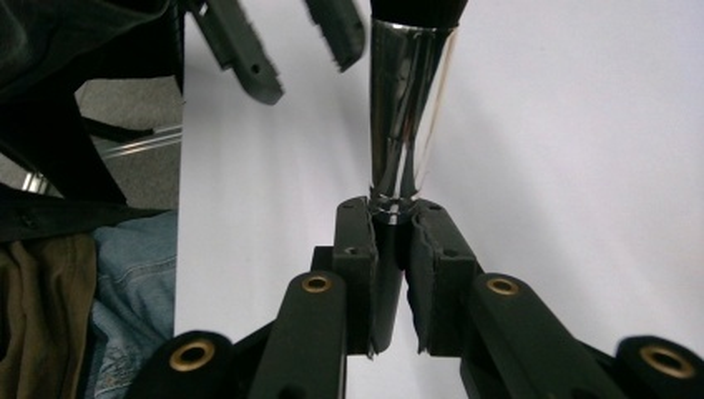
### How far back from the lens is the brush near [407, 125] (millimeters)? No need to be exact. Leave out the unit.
79

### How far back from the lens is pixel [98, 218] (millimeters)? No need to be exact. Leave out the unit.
377

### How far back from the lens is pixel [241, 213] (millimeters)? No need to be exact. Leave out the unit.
238

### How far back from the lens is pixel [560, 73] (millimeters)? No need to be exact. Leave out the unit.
270

